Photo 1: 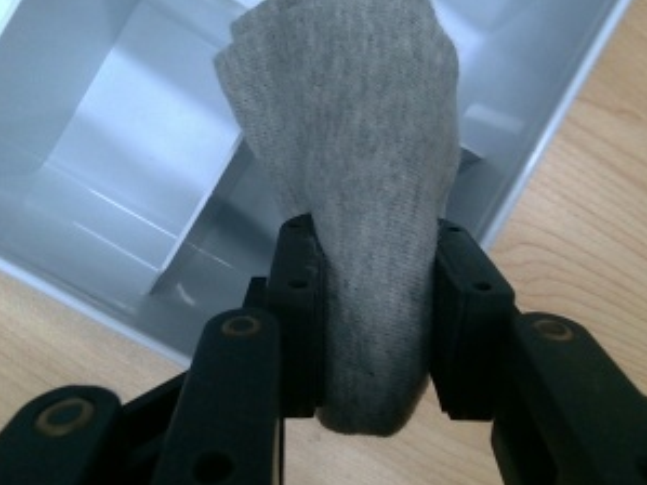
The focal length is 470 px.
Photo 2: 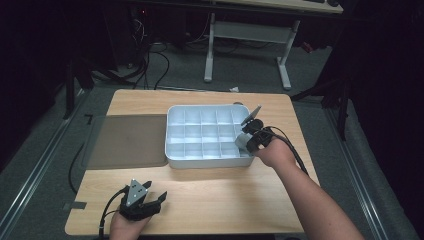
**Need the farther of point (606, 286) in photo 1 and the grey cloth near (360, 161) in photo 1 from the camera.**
point (606, 286) in photo 1

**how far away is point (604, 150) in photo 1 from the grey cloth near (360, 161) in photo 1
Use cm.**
15.7

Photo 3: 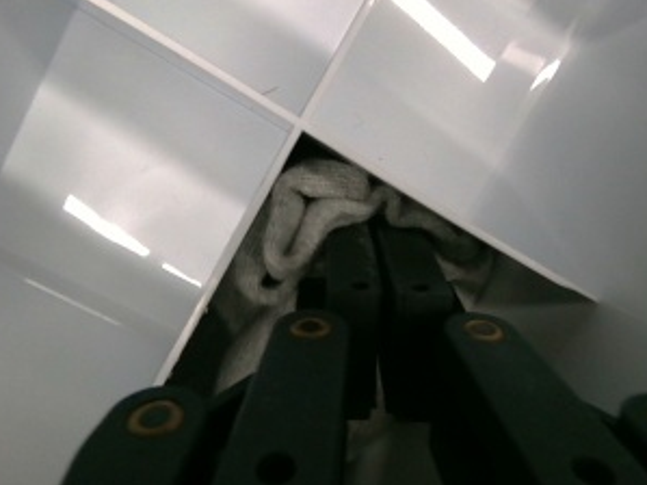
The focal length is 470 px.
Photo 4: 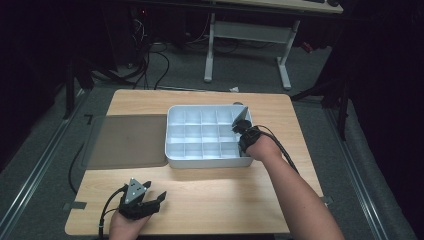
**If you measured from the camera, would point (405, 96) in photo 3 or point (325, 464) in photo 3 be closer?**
point (325, 464) in photo 3

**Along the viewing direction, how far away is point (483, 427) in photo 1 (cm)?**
19.5

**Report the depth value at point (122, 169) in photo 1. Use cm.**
17.0

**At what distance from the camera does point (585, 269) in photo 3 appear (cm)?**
8.7

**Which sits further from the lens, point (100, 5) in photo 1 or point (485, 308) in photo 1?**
point (100, 5) in photo 1

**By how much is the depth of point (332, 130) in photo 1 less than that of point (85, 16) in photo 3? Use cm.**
3.0

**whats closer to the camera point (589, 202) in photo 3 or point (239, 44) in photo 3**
point (589, 202) in photo 3

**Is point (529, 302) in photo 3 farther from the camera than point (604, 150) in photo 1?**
No.

